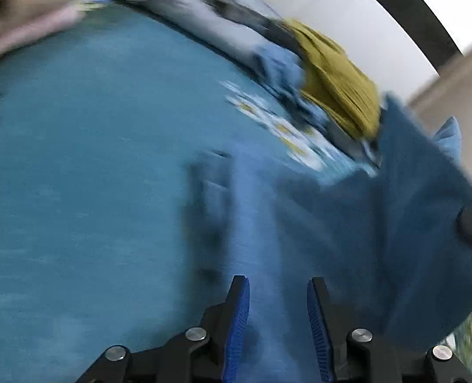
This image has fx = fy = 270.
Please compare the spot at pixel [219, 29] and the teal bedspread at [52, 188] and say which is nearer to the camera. The teal bedspread at [52, 188]
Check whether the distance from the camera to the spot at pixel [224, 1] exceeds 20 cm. Yes
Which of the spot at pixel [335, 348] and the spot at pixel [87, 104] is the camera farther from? The spot at pixel [87, 104]
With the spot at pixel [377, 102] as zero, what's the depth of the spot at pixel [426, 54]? 86.9 cm
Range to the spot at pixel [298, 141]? 39.8 cm
